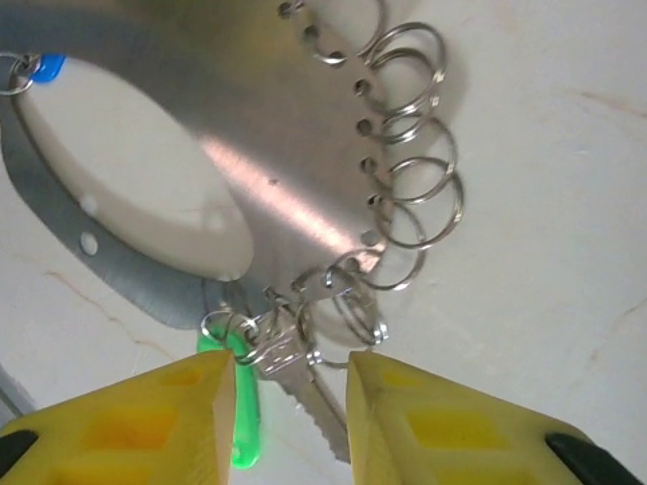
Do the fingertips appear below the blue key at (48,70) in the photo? Yes
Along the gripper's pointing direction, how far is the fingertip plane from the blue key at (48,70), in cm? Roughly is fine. About 11 cm
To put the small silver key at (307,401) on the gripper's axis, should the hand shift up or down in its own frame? Down
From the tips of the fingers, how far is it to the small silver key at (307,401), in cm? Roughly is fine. About 7 cm
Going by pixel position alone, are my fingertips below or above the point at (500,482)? Above
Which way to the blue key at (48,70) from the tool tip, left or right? Left
